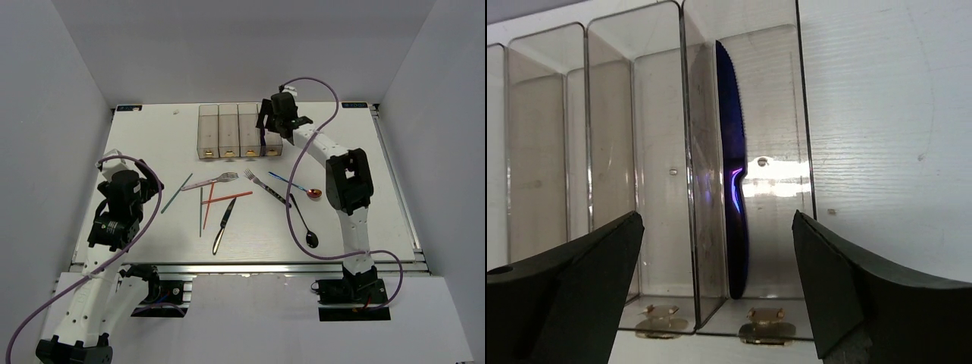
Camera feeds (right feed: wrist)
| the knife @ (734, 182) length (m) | 0.20 |
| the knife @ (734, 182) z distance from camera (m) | 0.25 |
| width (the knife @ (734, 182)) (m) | 0.02 |
